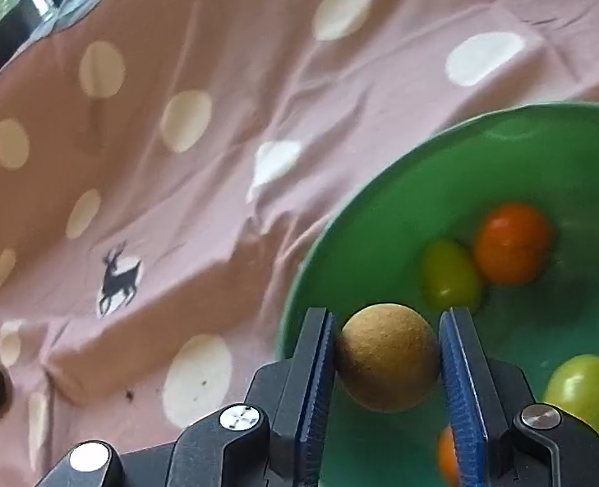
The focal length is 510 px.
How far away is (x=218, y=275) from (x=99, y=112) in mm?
370

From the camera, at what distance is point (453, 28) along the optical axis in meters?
0.413

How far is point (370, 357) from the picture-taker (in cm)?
11.0

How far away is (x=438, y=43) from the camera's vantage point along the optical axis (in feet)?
1.351

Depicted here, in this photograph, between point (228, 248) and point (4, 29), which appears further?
point (4, 29)

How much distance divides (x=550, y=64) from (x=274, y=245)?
0.238 metres

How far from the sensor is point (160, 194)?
0.522 metres

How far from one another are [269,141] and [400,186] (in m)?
0.215

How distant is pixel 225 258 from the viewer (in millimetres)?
357

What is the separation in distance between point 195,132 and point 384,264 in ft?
1.075

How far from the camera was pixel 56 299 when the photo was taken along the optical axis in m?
0.537

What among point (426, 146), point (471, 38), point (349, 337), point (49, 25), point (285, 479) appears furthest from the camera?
point (49, 25)

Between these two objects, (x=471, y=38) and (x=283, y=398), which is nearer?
(x=283, y=398)

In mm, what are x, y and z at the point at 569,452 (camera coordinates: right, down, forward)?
(41, 34, 67)

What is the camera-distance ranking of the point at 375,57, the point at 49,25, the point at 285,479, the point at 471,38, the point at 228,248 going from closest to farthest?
the point at 285,479 < the point at 228,248 < the point at 471,38 < the point at 375,57 < the point at 49,25

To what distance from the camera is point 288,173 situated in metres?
0.384

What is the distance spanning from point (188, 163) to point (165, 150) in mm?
45

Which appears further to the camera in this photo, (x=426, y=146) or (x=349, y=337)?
(x=426, y=146)

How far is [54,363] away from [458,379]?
41.5cm

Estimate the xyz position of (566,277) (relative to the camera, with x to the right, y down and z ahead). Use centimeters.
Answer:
(13.6, 2.0, 23.5)

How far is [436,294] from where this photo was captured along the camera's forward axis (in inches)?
9.97

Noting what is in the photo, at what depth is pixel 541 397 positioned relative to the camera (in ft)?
0.697

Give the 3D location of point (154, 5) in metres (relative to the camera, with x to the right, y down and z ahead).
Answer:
(-0.187, -0.281, 0.553)
